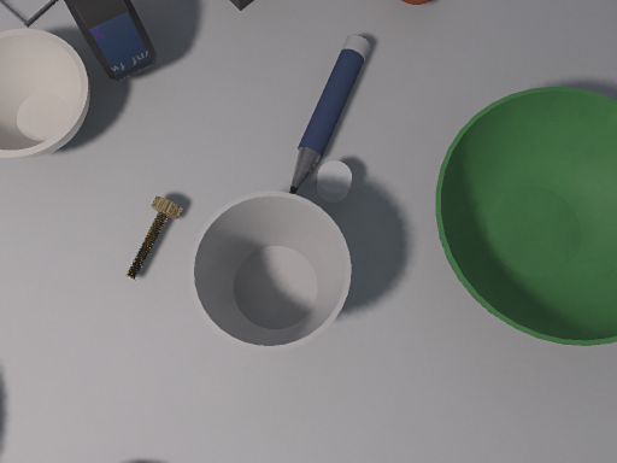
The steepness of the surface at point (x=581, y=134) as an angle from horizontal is 57 degrees.
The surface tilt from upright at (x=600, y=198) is 51 degrees.
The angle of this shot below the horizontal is 77 degrees.
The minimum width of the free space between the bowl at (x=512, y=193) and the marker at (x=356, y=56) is 8.3 cm.
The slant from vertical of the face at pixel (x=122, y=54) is 14 degrees.
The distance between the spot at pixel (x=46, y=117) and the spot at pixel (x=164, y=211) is 11.4 cm.
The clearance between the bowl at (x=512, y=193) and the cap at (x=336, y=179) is 5.7 cm.
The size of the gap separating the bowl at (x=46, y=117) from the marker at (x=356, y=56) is 13.9 cm.
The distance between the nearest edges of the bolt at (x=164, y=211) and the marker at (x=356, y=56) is 7.1 cm.
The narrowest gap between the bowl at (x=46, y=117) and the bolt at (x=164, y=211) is 6.5 cm.
